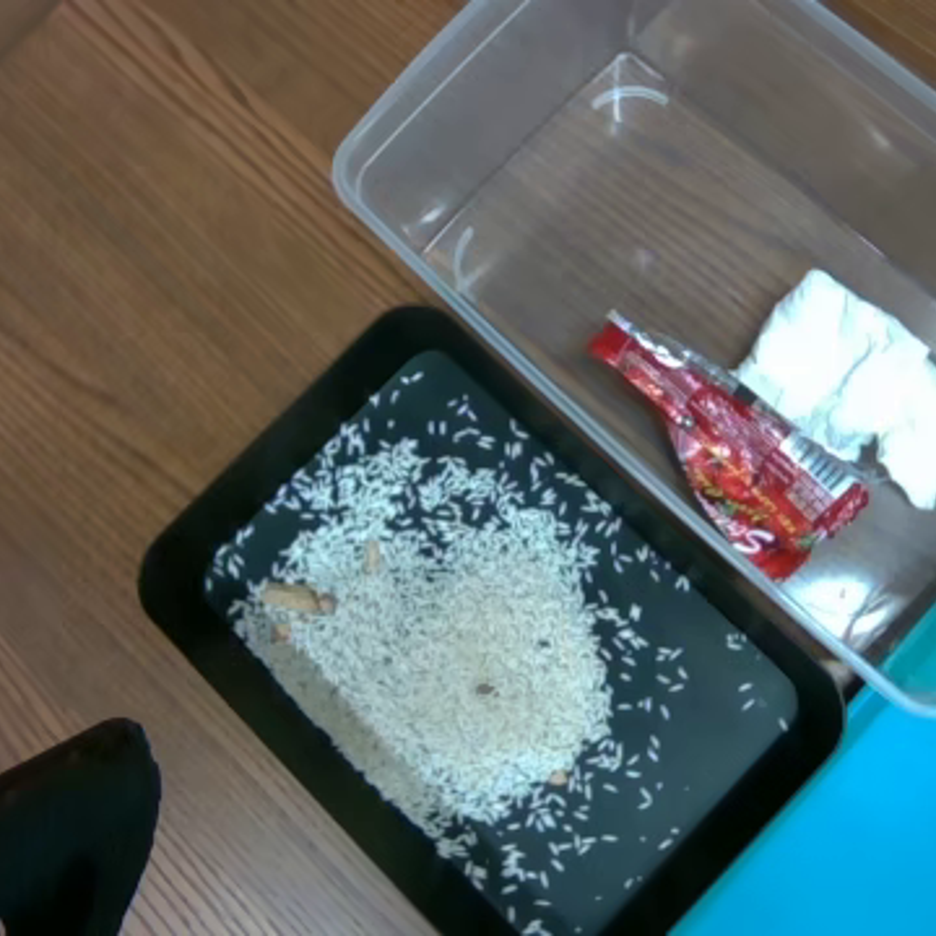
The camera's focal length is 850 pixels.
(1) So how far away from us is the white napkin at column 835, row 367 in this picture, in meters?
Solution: 0.372m
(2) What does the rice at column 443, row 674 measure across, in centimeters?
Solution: 18.9cm
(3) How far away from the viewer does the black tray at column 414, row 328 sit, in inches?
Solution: 16.3in
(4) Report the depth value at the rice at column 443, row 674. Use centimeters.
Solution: 39.6cm
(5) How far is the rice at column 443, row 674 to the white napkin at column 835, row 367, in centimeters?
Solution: 22.7cm
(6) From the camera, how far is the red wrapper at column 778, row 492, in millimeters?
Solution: 363mm
